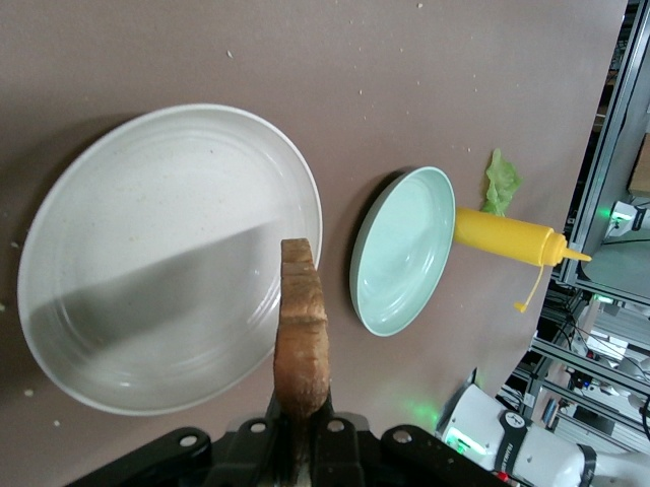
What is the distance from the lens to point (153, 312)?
24.9cm

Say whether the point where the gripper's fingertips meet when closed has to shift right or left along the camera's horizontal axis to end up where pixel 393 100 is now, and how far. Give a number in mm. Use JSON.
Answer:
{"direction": "right", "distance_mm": 75}

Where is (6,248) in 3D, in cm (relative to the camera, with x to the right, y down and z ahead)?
(-15.6, 0.0, 18.9)

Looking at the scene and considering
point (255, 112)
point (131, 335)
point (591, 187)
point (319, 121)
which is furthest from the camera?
point (591, 187)

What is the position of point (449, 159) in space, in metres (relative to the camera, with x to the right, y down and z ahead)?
(0.159, -0.116, 0.516)

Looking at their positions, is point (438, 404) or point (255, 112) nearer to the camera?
point (255, 112)

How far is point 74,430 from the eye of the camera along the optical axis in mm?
242

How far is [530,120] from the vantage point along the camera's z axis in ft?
2.334

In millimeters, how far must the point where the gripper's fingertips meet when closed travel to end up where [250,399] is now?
214

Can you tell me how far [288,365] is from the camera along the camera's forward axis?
0.453 ft

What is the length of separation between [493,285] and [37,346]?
81.5 centimetres

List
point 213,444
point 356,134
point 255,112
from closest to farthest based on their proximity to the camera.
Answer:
point 213,444
point 255,112
point 356,134

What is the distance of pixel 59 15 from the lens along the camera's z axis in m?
0.182

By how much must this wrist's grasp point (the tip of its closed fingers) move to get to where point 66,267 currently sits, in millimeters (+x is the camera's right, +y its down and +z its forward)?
(-122, -52, 34)

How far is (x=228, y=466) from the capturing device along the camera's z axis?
0.093 m

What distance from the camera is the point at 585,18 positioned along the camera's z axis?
787 millimetres

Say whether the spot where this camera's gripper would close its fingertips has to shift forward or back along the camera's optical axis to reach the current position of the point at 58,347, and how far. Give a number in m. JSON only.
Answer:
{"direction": "forward", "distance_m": 0.039}

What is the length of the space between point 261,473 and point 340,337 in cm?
35.3

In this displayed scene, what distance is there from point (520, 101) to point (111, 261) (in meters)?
0.667

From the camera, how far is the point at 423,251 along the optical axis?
1.696ft

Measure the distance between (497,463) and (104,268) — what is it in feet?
2.820

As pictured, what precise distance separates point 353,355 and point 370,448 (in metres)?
0.371

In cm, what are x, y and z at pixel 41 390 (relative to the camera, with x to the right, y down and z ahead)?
(-16.2, 8.0, 22.0)

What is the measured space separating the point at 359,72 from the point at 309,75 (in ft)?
0.201

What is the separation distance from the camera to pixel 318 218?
31.9 cm

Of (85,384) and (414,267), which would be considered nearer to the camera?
(85,384)

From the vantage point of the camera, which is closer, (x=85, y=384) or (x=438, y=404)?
(x=85, y=384)
